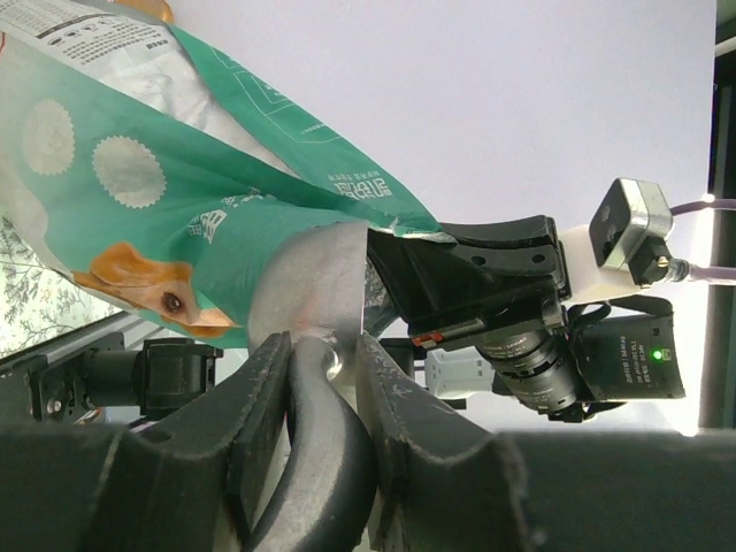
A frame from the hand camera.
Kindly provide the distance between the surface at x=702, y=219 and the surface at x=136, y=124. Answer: 975 millimetres.
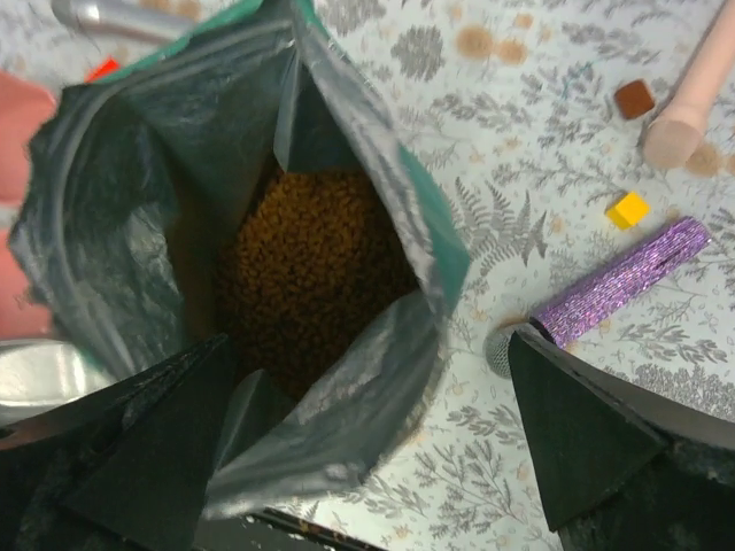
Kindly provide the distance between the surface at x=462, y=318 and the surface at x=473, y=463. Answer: 141 millimetres.
